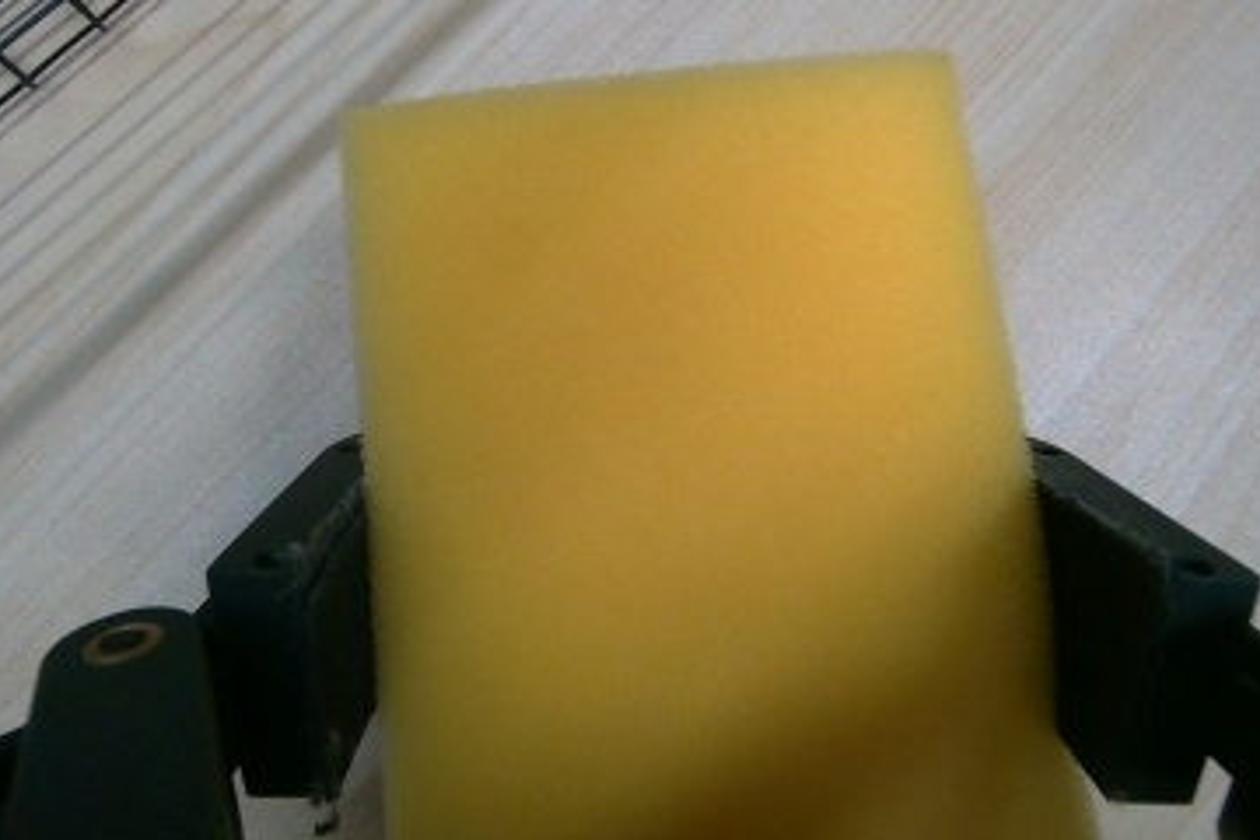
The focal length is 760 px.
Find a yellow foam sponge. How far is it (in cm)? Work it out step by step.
Location: (684, 456)
Endpoints: (369, 486), (1022, 444)
Size in the image = sqrt((1022 - 369)**2 + (486 - 444)**2) = 654 px
True size ~ 7.0 cm
Distance from the camera = focal length * true size / size in the image = 760 * 7.0 / 654 = 8.1 cm
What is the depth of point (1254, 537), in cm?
11.3
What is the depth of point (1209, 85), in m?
0.123
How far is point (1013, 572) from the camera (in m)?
0.079
